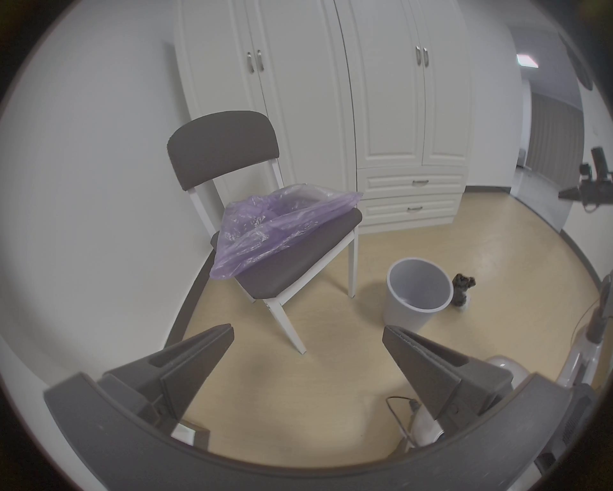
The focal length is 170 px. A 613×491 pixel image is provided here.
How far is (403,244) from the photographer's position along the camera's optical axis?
3.099 feet

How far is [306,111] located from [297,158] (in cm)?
23.7

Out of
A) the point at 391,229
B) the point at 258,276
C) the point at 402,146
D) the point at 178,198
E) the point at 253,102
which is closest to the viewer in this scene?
the point at 258,276

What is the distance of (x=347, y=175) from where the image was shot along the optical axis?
32.79 inches

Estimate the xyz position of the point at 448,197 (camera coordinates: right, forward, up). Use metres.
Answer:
(0.957, 0.874, 0.327)

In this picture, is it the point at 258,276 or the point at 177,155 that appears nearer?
the point at 258,276

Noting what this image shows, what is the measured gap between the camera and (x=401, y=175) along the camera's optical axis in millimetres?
811

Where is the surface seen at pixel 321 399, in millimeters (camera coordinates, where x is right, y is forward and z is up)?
(52, 436, -519)

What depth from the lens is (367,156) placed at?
76.5cm

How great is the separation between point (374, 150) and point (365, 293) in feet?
2.36

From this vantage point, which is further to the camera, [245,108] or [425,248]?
[425,248]

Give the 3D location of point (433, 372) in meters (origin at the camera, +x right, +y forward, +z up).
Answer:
(0.051, 0.045, -0.051)

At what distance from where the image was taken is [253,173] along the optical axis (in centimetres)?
82.3

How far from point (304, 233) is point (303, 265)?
7.7 cm

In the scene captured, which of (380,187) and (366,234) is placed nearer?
(380,187)

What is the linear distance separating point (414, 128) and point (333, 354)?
1.12 meters

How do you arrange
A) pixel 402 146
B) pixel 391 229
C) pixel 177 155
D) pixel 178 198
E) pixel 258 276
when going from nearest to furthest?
pixel 258 276 → pixel 177 155 → pixel 402 146 → pixel 178 198 → pixel 391 229

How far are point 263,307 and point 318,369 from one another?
394 mm

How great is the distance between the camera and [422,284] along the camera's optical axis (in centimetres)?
56.4

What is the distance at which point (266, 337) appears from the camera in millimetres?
652

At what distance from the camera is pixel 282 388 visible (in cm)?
47.9

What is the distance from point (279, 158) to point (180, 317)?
97.5cm

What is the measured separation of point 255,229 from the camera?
332mm
